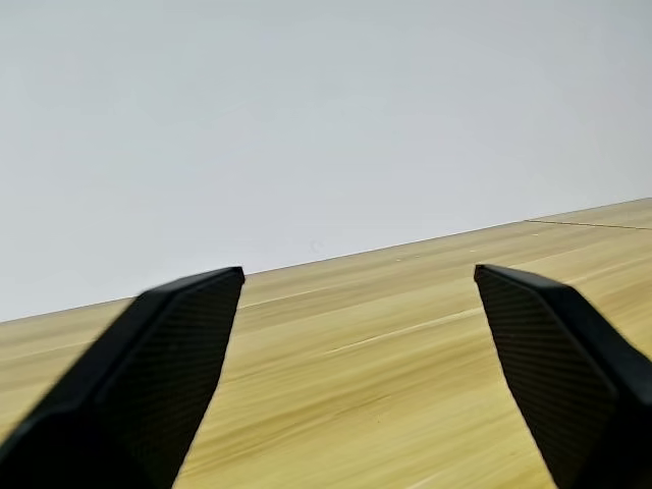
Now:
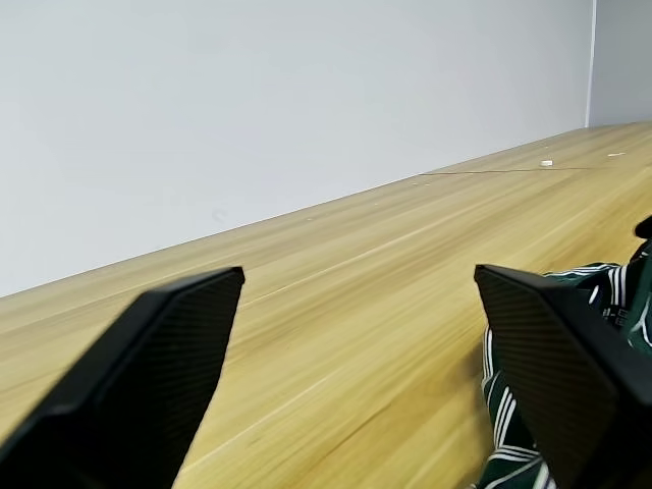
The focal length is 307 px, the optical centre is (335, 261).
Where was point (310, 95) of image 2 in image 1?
[415, 135]
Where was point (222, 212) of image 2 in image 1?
[315, 243]
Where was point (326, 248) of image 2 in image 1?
[419, 297]
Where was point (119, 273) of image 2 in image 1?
hidden
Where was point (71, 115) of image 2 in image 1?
[204, 151]
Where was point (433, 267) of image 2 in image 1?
hidden
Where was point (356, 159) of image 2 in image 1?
[455, 200]
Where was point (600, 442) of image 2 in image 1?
on the gripper
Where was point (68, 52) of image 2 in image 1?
[209, 97]
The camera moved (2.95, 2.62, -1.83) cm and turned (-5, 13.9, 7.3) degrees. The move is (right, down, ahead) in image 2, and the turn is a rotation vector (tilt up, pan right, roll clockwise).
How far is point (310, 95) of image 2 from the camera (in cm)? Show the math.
Same point in image 1: (415, 135)
Lens distortion: small
With the camera's turn undone = (415, 135) rotated by (5, -13.9, -7.3) degrees = (322, 102)
Disparity in x = 322 - 310 = 12 px
Pixels from centre = 322 - 335 = -13 px
Depth = (focal length * move right - pixels from centre * move ahead) / disparity = (307 * 2.95 - (-13) * (-1.83)) / 12 = (905.65 - 23.79) / 12 = 881.86 / 12 = 73.5 cm
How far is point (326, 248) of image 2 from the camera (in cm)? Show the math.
Same point in image 1: (419, 297)
Lens distortion: small
With the camera's turn undone = (419, 297) rotated by (5, -13.9, -7.3) degrees = (344, 263)
Disparity in x = 344 - 326 = 18 px
Pixels from centre = 344 - 335 = 9 px
Depth = (focal length * move right - pixels from centre * move ahead) / disparity = (307 * 2.95 - 9 * (-1.83)) / 18 = (905.65 - (-16.47)) / 18 = 922.12 / 18 = 51.2 cm
